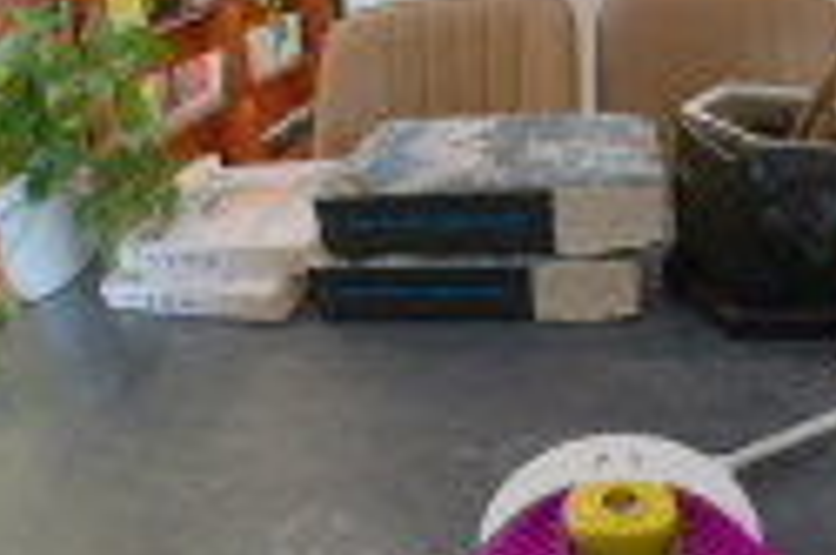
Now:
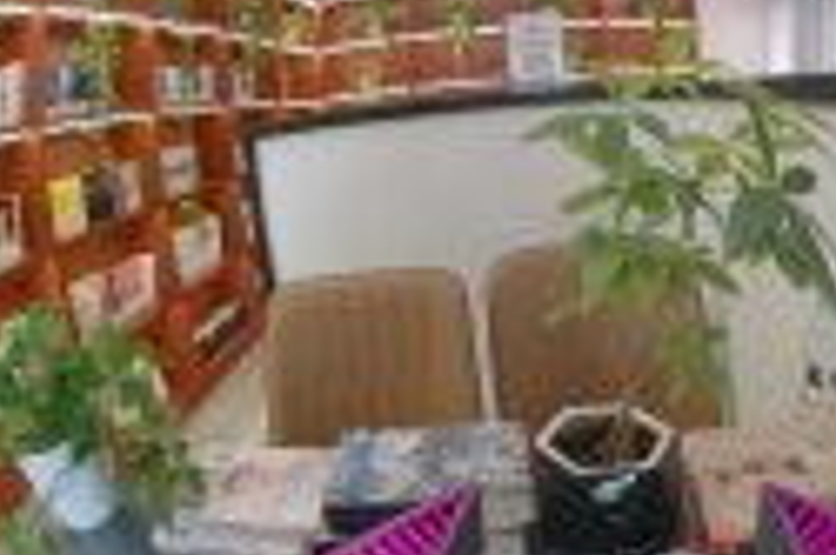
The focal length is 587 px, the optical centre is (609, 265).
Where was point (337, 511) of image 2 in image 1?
[336, 208]
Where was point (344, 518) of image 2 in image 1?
[347, 222]
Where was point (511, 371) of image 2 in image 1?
hidden
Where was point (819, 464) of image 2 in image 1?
out of view
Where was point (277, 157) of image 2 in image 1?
out of view
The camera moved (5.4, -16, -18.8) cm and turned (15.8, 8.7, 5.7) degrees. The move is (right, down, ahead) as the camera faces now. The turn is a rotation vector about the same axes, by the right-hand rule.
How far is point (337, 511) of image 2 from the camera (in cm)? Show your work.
In image 1: (336, 208)
Lens distortion: too large to triangulate
Estimated depth ≈ 46.6 cm
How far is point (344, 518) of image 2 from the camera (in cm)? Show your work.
In image 1: (347, 222)
Lens distortion: too large to triangulate
Estimated depth ≈ 46.8 cm
